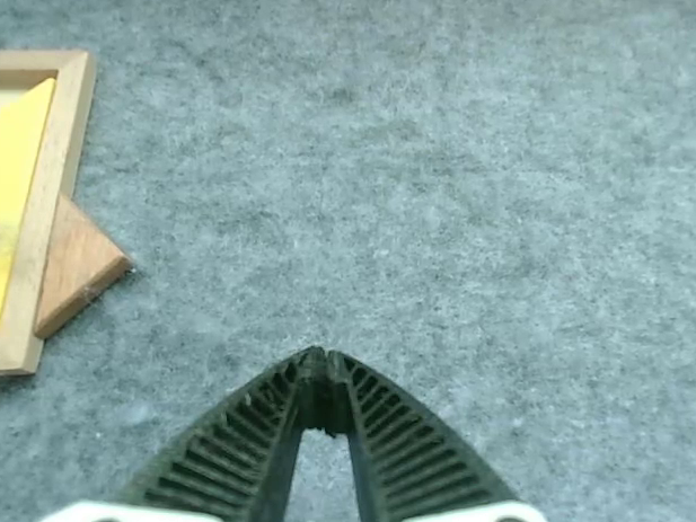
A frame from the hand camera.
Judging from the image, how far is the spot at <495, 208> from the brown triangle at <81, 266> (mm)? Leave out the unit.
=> 140
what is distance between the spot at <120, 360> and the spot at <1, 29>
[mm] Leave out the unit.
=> 152
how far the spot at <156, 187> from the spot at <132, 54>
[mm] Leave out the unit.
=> 64
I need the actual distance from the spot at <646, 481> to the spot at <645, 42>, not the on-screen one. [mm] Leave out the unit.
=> 179
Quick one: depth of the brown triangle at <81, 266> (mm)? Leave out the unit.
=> 161
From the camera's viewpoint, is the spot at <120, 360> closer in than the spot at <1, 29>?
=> Yes
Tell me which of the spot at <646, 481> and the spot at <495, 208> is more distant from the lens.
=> spot at <495, 208>
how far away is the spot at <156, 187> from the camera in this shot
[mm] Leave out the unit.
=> 184
